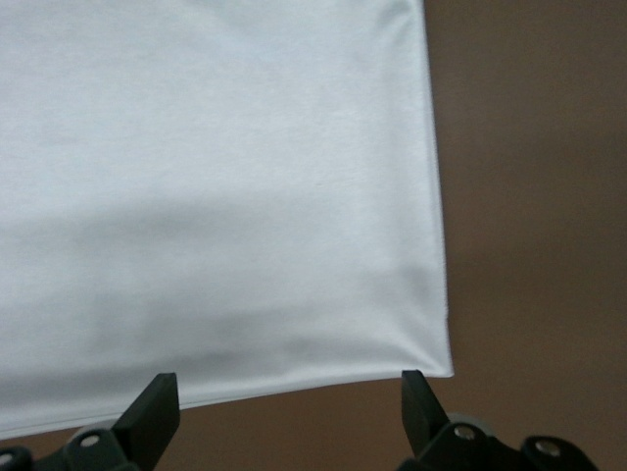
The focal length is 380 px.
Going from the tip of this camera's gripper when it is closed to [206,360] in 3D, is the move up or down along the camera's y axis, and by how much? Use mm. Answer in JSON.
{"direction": "down", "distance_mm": 33}

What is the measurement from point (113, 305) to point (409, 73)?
0.871ft

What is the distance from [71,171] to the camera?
25.7cm

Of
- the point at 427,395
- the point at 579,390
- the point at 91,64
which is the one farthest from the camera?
the point at 579,390

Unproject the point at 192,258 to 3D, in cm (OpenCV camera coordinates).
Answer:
(-8.9, 1.5, 27.3)

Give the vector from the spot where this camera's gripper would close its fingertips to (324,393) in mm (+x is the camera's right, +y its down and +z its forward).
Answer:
(18, 67, 141)

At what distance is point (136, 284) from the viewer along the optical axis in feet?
0.896

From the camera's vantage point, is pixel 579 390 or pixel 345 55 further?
pixel 579 390

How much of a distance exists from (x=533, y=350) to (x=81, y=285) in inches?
13.98

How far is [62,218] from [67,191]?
0.063 feet

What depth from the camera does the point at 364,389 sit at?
1.004 feet

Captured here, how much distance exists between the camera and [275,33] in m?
0.250

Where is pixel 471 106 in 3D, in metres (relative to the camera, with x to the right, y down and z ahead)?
(0.113, -0.094, 0.272)

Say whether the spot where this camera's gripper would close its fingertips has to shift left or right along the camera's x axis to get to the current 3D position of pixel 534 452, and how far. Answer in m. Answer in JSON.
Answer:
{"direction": "right", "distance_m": 0.065}

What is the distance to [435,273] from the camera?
0.279 metres

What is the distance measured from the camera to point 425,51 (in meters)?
0.257

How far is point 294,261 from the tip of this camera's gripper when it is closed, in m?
0.121

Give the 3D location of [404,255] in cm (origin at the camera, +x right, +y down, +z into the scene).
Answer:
(6.5, 1.4, 27.8)

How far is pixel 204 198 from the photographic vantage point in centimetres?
26.7

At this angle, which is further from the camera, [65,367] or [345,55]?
[65,367]

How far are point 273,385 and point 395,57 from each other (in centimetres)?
25.1

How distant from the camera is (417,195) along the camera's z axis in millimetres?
270

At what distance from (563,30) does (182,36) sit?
0.265m

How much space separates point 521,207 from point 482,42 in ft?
0.404

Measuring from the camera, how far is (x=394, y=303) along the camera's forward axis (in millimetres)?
282

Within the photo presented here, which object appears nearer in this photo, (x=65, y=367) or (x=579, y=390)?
(x=65, y=367)

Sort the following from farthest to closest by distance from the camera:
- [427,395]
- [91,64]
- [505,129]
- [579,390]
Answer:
[579,390], [505,129], [91,64], [427,395]
